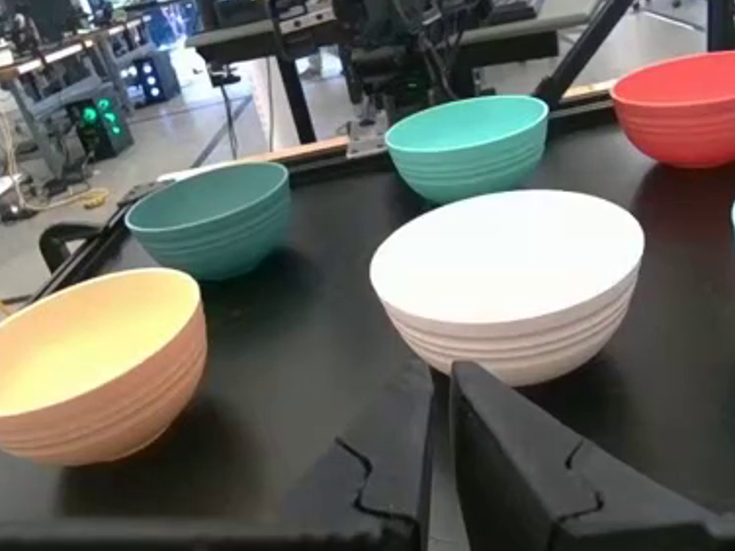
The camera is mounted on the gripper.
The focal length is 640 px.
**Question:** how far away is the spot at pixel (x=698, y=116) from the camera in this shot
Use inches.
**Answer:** Depth: 19.7 inches.

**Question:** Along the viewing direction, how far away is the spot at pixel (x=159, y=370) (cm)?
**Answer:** I'd estimate 35.4 centimeters.

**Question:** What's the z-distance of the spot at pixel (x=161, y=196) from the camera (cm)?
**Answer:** The spot at pixel (x=161, y=196) sits about 61.8 centimeters away.

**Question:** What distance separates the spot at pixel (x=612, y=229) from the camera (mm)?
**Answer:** 355 millimeters, roughly.

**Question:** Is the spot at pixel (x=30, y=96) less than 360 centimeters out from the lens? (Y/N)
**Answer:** N

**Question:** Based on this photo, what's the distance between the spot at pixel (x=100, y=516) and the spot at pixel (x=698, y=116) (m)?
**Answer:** They're about 0.513 meters apart.

